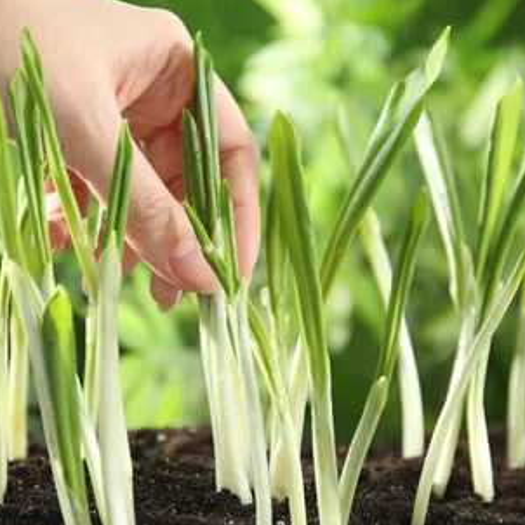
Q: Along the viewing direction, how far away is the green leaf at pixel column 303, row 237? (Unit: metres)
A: 0.606
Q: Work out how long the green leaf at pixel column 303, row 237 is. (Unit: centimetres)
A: 9.2
